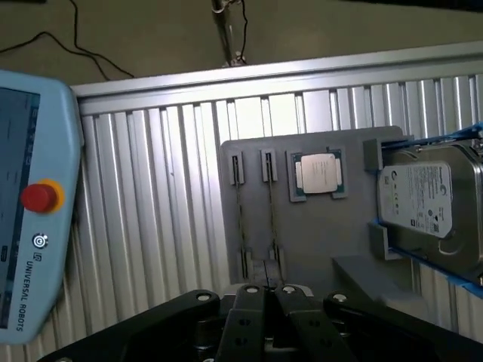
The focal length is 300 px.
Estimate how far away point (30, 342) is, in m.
0.363
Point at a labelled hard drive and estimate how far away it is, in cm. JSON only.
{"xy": [430, 204], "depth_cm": 24.0}
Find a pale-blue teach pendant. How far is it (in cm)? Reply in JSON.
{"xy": [30, 136], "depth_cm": 31.4}
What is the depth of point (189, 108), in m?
0.349
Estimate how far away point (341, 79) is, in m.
0.343
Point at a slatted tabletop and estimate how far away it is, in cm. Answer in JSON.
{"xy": [152, 219], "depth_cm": 35.4}
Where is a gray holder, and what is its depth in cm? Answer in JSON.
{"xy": [317, 234], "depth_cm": 34.1}
